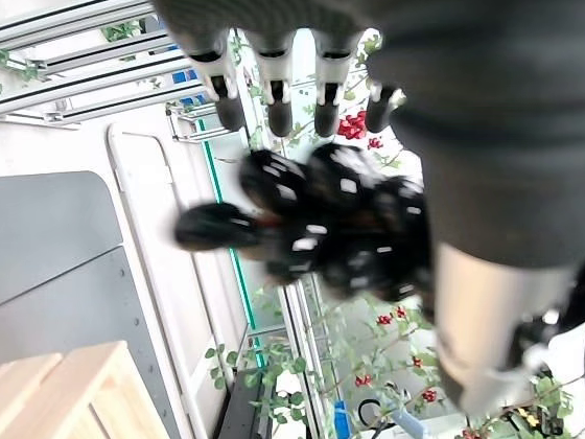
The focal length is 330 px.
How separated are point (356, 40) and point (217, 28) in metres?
0.059

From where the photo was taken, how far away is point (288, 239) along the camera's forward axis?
0.110 m

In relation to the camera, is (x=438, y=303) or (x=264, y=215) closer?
(x=438, y=303)

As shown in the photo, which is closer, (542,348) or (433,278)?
(542,348)

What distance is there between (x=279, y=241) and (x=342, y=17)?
2.62 inches

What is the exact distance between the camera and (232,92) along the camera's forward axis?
0.501ft

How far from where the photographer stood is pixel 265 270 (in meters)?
0.113

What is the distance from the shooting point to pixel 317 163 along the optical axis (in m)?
0.118

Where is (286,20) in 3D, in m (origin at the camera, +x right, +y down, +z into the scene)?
(-0.001, -0.047, 0.076)

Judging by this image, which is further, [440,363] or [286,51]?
[286,51]

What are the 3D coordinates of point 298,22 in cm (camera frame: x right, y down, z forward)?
(0.1, -4.7, 7.7)

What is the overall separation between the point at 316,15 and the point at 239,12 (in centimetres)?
1.8

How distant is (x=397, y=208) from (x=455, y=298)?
4.6 centimetres

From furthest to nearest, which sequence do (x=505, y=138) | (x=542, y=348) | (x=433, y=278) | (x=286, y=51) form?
1. (x=286, y=51)
2. (x=433, y=278)
3. (x=542, y=348)
4. (x=505, y=138)

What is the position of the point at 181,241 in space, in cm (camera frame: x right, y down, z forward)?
(-3.7, 0.7, 11.0)

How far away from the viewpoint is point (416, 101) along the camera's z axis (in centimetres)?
5.6

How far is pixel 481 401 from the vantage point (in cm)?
8.1

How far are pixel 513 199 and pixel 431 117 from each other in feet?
0.063

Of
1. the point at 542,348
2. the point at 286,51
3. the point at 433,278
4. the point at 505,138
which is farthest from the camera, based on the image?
the point at 286,51

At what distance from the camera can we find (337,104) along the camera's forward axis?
0.588ft

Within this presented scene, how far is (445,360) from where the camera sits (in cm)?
8.1

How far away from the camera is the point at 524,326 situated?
0.064 metres

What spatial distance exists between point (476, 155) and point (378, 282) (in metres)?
0.065
